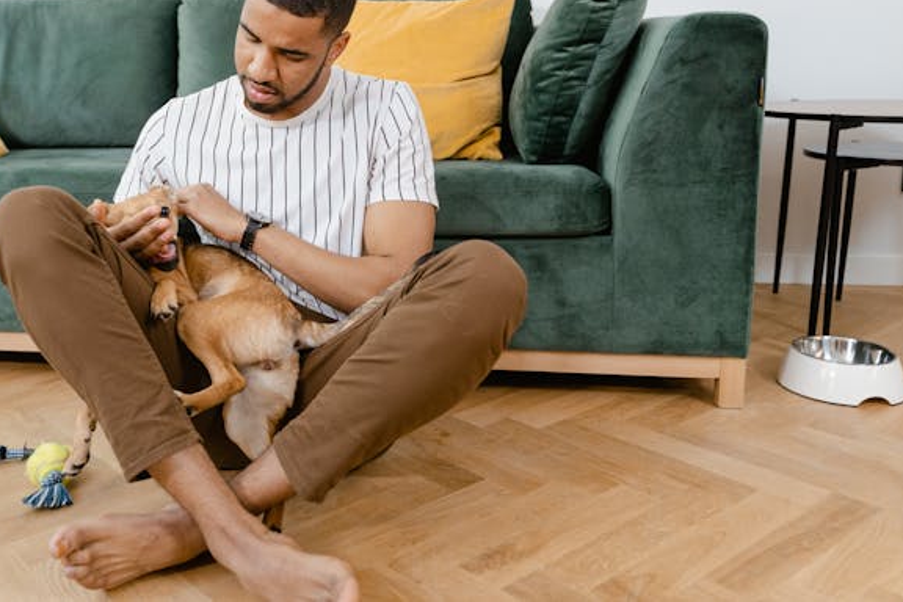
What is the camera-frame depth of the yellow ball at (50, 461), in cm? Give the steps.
Edge pixels: (25, 474), (69, 446)
True span parallel to the image plane ≈ 9.0 cm
Span in pixels = √((69 − 25)² + (474 − 446)²) = 52 px
Focal length ≈ 870 px
Depth = focal length × true span ÷ span in pixels = 870 × 9.0 ÷ 52 = 150.6 cm
